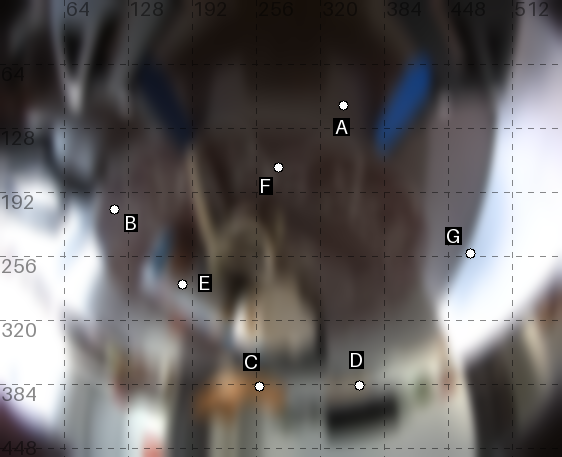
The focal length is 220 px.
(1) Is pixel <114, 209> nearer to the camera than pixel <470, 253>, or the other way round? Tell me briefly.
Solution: Out of pixel <470, 253> and pixel <114, 209>, closest to the camera is pixel <114, 209>.
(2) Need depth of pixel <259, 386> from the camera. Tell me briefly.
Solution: The estimated depth of pixel <259, 386> from the camera is 138.1 centimetres.
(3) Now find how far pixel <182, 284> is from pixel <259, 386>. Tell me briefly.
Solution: The straight-line distance between pixel <259, 386> and pixel <182, 284> is 187.4 centimetres.
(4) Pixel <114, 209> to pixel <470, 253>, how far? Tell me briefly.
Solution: The segment joining pixel <114, 209> and pixel <470, 253> has a length of 34.5 centimetres.
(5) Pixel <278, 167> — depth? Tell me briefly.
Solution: Along the camera's viewing axis, pixel <278, 167> is 12.4 centimetres out.
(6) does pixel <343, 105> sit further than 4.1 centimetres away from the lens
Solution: Yes.
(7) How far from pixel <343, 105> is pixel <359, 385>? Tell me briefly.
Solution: Measured point to point, pixel <359, 385> and pixel <343, 105> are 265.1 centimetres apart.
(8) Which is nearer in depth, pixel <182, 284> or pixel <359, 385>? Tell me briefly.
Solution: Of pixel <182, 284> and pixel <359, 385>, the lower depth value goes to pixel <182, 284>.
